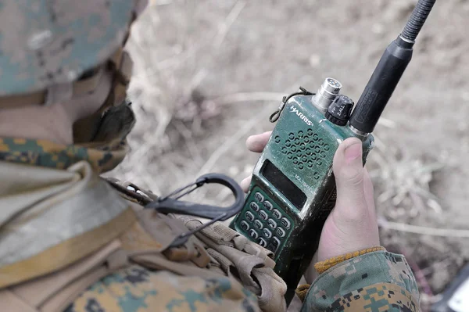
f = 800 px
The actual length of the black carabiner at pixel (199,208) is close to 0.081 m.
A grasp on the green radio body at pixel (294,187) requires a jaw opening of about 0.085 m.
The real-world length of the metal connector on radio at pixel (327,94) comes to approximately 0.033 m.
For the radio keypad at pixel (265,222), the width is 0.045 m.
The metal connector on radio at pixel (327,94) is approximately 0.018 m in width.
Depth comparison of the metal connector on radio at pixel (327,94) and the black carabiner at pixel (199,208): the farther is the metal connector on radio.
